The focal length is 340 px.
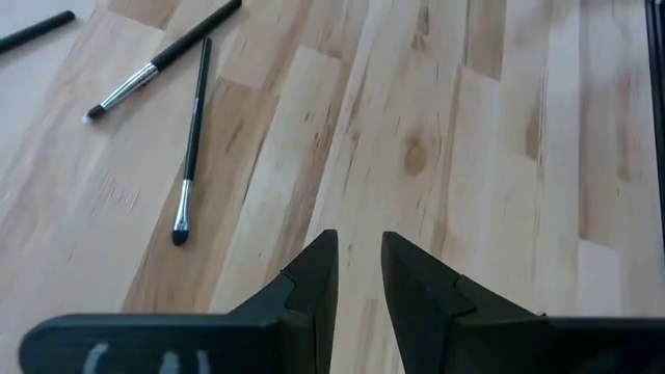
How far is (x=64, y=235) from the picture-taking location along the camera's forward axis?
18.4 cm

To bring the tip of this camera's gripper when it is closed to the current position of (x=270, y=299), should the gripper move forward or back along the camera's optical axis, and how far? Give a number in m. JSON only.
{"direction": "back", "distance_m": 0.048}

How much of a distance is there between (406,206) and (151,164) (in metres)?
0.171

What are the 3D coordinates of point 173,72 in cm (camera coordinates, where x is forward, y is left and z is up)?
(22.3, 10.8, 7.8)

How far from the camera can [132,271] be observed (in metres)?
0.188

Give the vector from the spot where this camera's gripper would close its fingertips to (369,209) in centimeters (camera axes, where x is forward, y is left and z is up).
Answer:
(12.6, -1.4, 0.5)

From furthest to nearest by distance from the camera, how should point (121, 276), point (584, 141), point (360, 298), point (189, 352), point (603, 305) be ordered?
point (584, 141), point (603, 305), point (360, 298), point (121, 276), point (189, 352)

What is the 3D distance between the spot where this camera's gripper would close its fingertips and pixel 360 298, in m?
0.120

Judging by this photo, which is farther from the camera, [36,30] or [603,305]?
[603,305]

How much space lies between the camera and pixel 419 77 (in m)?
0.277

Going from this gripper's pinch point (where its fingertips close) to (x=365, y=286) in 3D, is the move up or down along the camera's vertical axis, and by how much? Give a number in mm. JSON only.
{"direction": "down", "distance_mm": 44}

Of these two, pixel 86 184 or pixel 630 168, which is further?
pixel 630 168

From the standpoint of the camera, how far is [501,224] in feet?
0.857

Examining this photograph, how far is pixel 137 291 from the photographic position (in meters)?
0.186

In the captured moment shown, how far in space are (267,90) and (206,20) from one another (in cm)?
6.6

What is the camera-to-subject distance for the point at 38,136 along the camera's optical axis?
19.2 cm

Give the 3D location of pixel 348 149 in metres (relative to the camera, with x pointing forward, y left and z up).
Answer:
(0.243, -0.010, 0.029)

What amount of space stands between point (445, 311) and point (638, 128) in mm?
401

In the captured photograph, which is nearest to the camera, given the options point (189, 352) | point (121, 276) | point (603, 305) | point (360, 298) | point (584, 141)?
point (189, 352)

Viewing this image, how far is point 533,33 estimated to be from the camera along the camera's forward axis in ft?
1.075

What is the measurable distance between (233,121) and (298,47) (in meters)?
0.079

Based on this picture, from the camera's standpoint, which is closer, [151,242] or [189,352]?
[189,352]

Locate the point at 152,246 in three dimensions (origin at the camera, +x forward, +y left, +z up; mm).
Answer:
(194, 106, -33)

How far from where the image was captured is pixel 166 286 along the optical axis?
0.625 ft

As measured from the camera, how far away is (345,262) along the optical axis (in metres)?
0.221

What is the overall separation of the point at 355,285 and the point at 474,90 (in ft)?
0.639

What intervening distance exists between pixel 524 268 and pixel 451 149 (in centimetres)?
10.7
